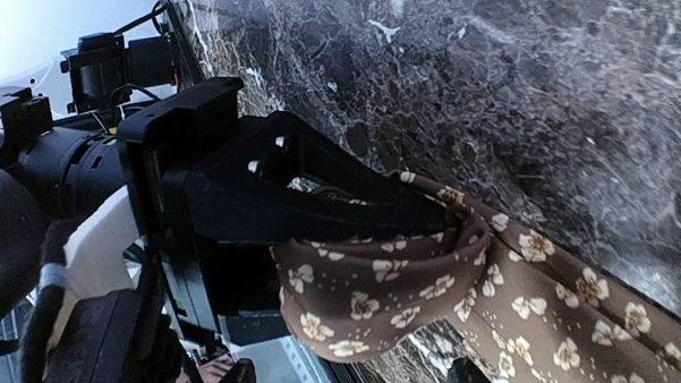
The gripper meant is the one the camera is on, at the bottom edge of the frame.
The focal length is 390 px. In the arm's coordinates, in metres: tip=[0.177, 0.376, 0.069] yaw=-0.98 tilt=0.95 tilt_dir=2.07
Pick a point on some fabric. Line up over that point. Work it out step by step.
Fabric: at (620, 376)
Spot straight below the gripper: (479, 303)
Error right in the picture ≈ 0.053 m
Error up in the picture ≈ 0.003 m
Picture right, in the arm's axes = (cos(yaw), sin(yaw)) = (cos(-0.98), sin(-0.98)) = (0.557, -0.830)
Picture up, in the arm's axes = (-sin(yaw), cos(yaw)) = (0.830, 0.557)
Move = error right × picture right + error up × picture up = 0.053 × (0.557, -0.830) + 0.003 × (0.830, 0.557) = (0.032, -0.042) m
New position = tip + move = (0.177, 0.376) + (0.032, -0.042) = (0.209, 0.334) m
Length of the move = √(0.032² + (-0.042)²) = 0.053 m
Lined up to begin with (within 0.02 m)? 0.053 ≥ 0.02, so no
